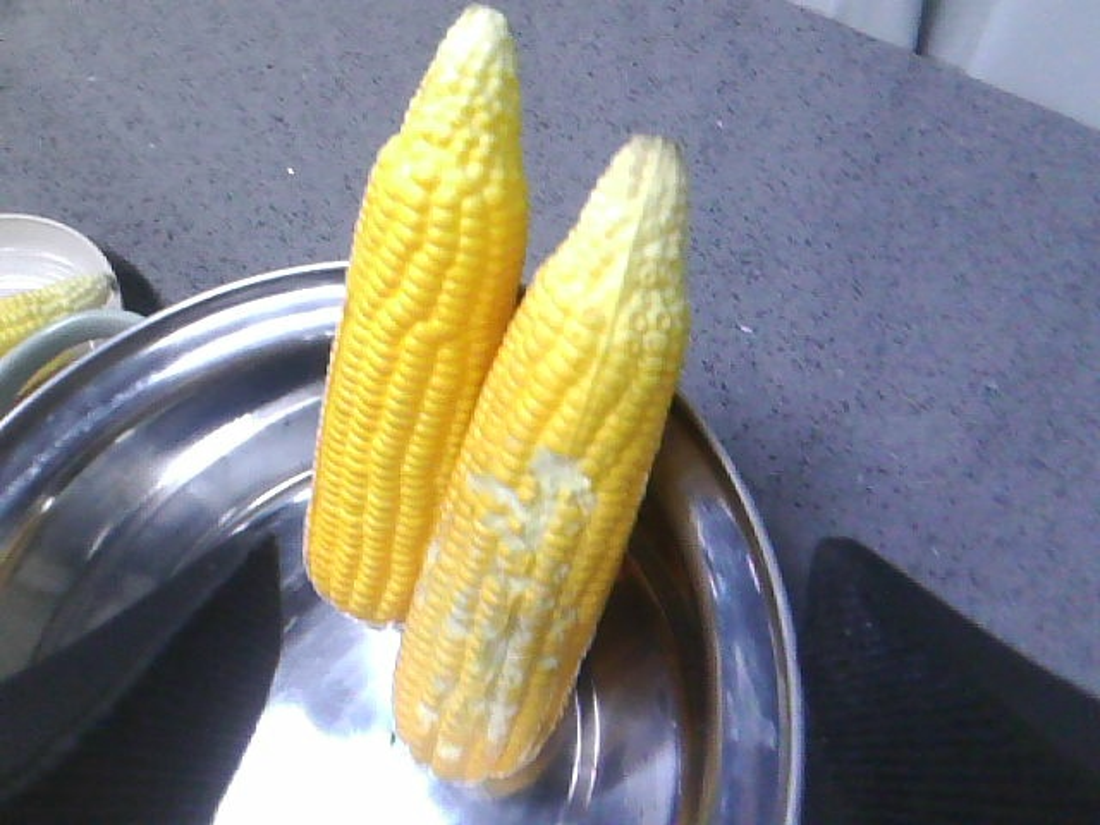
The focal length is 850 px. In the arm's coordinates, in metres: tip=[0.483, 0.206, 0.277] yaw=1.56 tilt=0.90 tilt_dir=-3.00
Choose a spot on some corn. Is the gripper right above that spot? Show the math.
Corn: pixel (547, 482)
Where the gripper would land: (638, 748)
Error right in the picture ≈ -0.010 m
Error up in the picture ≈ 0.044 m
Picture right, in the arm's axes = (cos(yaw), sin(yaw)) = (cos(1.56), sin(1.56)) = (0.011, 1.000)
Picture up, in the arm's axes = (-sin(yaw), cos(yaw)) = (-1.000, 0.011)
Move = error right × picture right + error up × picture up = -0.010 × (0.011, 1.000) + 0.044 × (-1.000, 0.011) = (-0.044, -0.010) m
Goal = tip + move = (0.483, 0.206) + (-0.044, -0.010) = (0.439, 0.196) m
Length of the move = √((-0.044)² + (-0.010)²) = 0.045 m
Lined up (within 0.02 m)? 0.045 ≥ 0.02, so no
